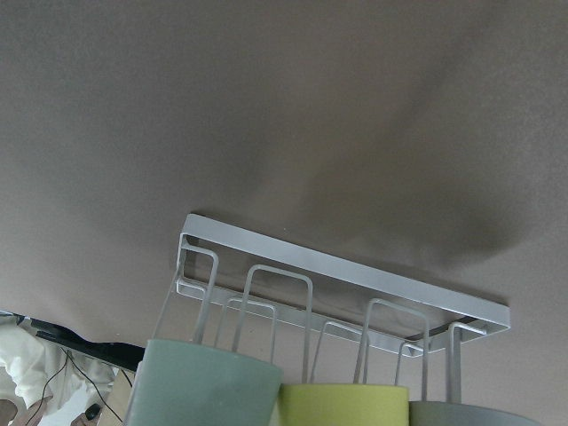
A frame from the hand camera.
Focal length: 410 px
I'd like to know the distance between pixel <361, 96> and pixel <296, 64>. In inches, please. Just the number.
1.1

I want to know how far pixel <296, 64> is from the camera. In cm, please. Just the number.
14.9

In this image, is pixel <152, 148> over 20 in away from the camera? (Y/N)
N

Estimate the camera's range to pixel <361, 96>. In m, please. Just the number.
0.155

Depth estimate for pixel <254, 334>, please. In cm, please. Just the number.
49.3

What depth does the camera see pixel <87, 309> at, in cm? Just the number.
56.5

